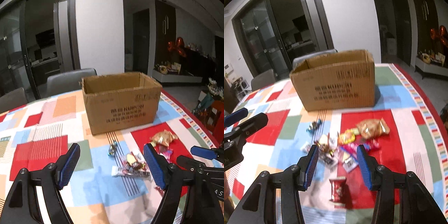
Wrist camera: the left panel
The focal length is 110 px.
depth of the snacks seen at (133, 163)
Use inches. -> 9.5 inches.
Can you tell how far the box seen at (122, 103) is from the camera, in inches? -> 11.4 inches.
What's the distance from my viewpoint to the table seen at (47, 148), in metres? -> 0.298 metres.
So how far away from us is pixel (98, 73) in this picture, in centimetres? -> 134.1 centimetres.
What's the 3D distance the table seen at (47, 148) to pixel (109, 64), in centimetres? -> 127.5 centimetres.
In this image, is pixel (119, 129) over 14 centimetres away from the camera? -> Yes.
